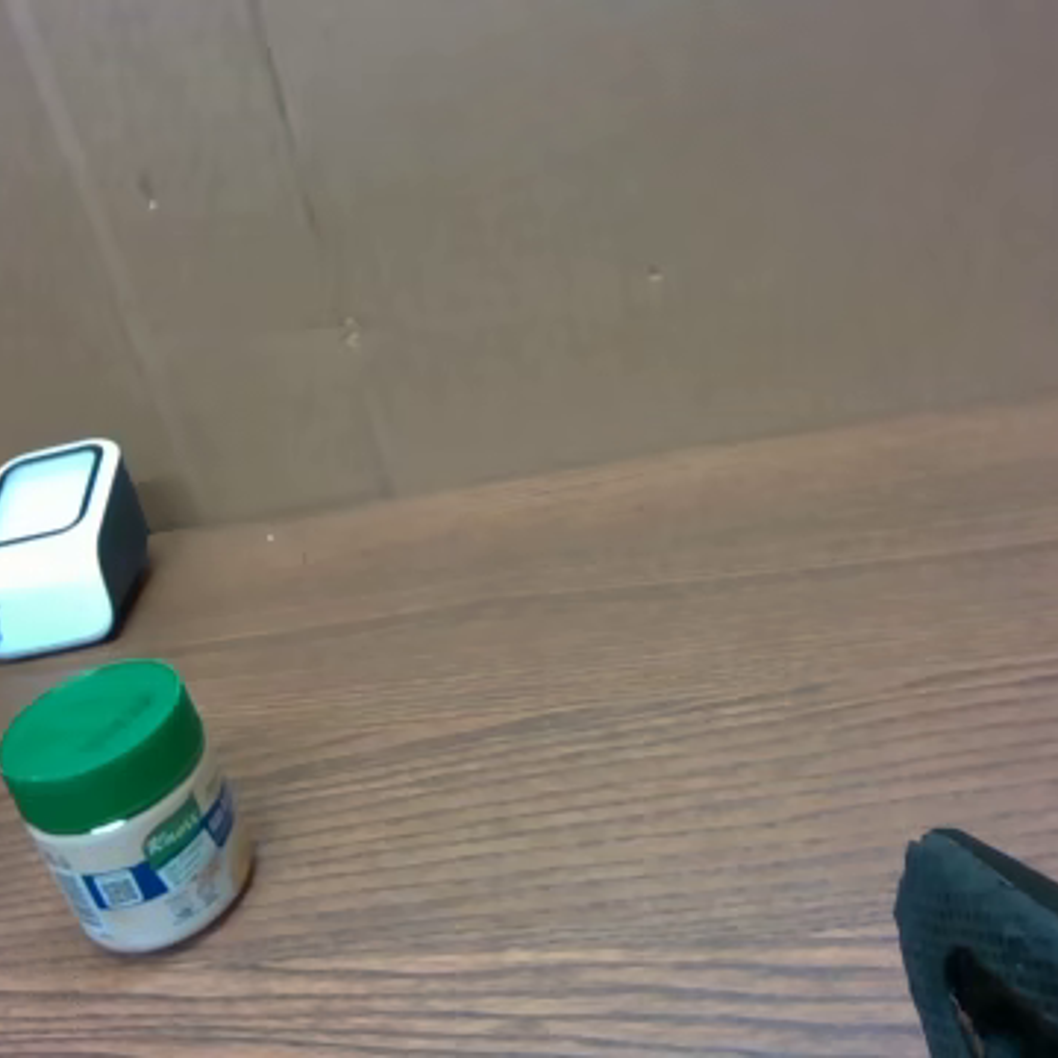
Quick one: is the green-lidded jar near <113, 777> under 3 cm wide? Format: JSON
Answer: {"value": false}
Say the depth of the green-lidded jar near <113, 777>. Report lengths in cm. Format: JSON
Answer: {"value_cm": 30.3}
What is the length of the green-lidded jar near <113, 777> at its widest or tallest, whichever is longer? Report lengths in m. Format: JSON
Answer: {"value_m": 0.101}
